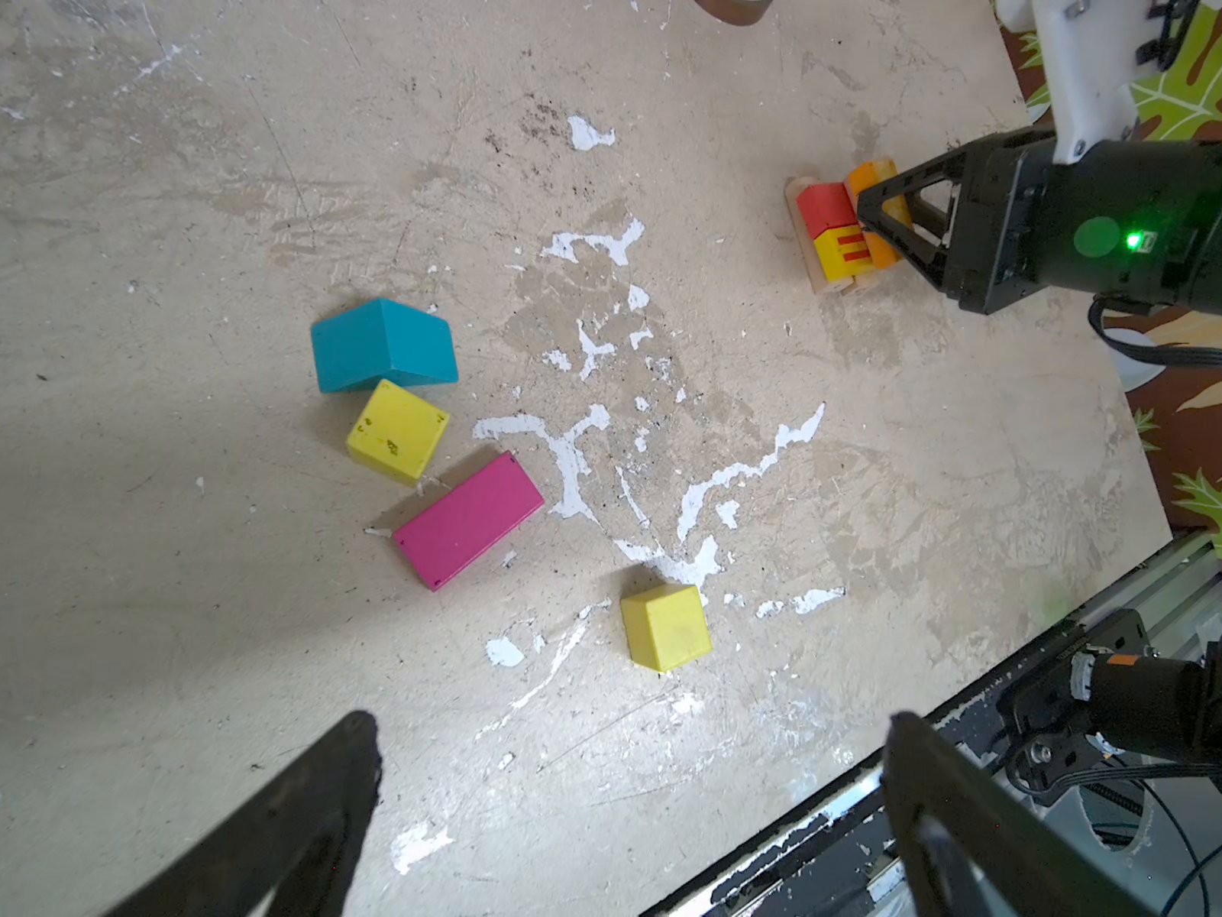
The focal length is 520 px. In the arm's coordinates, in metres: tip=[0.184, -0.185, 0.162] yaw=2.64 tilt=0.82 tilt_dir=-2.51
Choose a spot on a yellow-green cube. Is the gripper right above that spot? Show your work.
Yellow-green cube: at (667, 628)
Where the gripper would land: (483, 661)
Gap right in the image ≈ 0.077 m
Gap up in the image ≈ 0.013 m
Image right, in the arm's axes = (cos(yaw), sin(yaw)) = (cos(2.64), sin(2.64)) = (-0.877, 0.481)
Image up, in the arm's axes = (-sin(yaw), cos(yaw)) = (-0.481, -0.877)
Move = gap right * image right + gap up * image up = 0.077 * (-0.877, 0.481) + 0.013 * (-0.481, -0.877) = (-0.074, 0.026) m
New position = tip + move = (0.184, -0.185) + (-0.074, 0.026) = (0.110, -0.159) m
Length of the move = sqrt((-0.074)^2 + 0.026^2) = 0.078 m
Lined up (within 0.02 m)? 0.078 >= 0.02, so no
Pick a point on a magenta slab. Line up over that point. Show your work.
Magenta slab: at (453, 533)
Where the gripper would land: (483, 661)
Gap right in the image ≈ -0.019 m
Gap up in the image ≈ 0.051 m
Image right, in the arm's axes = (cos(yaw), sin(yaw)) = (cos(2.64), sin(2.64)) = (-0.877, 0.481)
Image up, in the arm's axes = (-sin(yaw), cos(yaw)) = (-0.481, -0.877)
Move = gap right * image right + gap up * image up = -0.019 * (-0.877, 0.481) + 0.051 * (-0.481, -0.877) = (-0.008, -0.054) m
New position = tip + move = (0.184, -0.185) + (-0.008, -0.054) = (0.176, -0.239) m
Length of the move = sqrt((-0.008)^2 + (-0.054)^2) = 0.055 m
Lined up before the move (within 0.02 m)? 0.055 >= 0.02, so no
